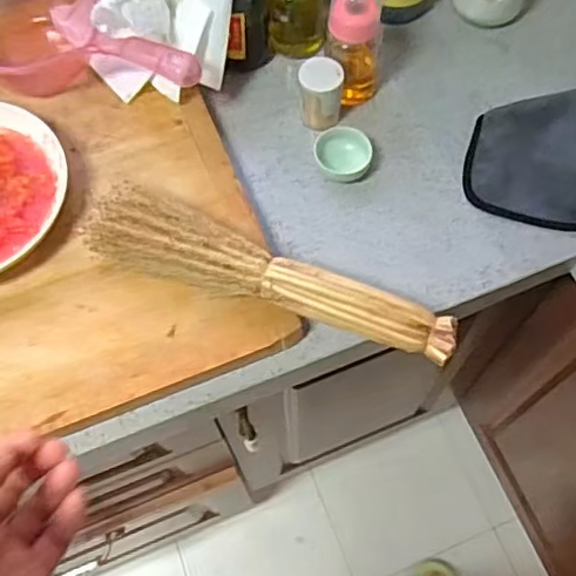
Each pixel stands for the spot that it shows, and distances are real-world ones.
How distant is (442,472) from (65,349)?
0.95 m

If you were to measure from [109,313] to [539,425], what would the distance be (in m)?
0.73

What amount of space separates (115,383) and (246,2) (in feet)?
1.37

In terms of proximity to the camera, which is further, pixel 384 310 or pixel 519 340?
pixel 519 340

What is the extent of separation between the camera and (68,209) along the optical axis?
0.66 metres

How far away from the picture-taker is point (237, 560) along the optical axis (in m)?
1.33

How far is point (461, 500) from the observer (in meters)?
1.35

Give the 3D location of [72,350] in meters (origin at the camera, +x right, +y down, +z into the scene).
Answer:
(-0.195, 0.056, 0.622)

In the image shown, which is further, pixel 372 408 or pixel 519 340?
pixel 372 408

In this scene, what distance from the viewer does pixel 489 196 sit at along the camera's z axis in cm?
70.7

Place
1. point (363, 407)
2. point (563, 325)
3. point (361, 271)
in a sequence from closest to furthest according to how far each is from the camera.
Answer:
point (361, 271) → point (563, 325) → point (363, 407)

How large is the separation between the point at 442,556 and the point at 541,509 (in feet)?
0.89

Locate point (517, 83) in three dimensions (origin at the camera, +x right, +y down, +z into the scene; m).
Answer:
(0.268, -0.238, 0.768)

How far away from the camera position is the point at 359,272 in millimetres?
679

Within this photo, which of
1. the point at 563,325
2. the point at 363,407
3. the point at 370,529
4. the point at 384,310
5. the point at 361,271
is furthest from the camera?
the point at 370,529

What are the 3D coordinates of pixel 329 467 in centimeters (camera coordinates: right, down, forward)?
(8.2, 35.3, 134.6)

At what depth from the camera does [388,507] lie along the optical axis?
4.446ft

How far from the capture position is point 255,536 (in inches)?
52.65

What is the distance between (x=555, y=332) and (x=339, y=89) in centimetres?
43.5

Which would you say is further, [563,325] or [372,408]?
[372,408]

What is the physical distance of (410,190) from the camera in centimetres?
71.9

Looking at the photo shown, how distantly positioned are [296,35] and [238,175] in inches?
7.52

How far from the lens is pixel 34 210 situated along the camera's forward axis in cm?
66.0
